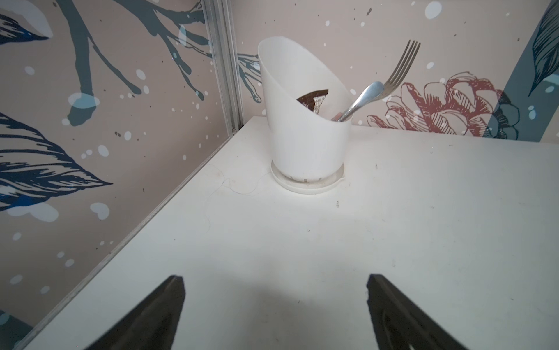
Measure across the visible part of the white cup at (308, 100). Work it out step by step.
Actual size ≈ 17.9 cm
Opposite edges: (301, 45), (319, 179)
Apparent size = √((319 − 301)² + (179 − 45)²) = 135 px
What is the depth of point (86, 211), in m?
0.255
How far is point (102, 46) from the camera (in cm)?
25.0
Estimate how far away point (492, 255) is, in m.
0.207
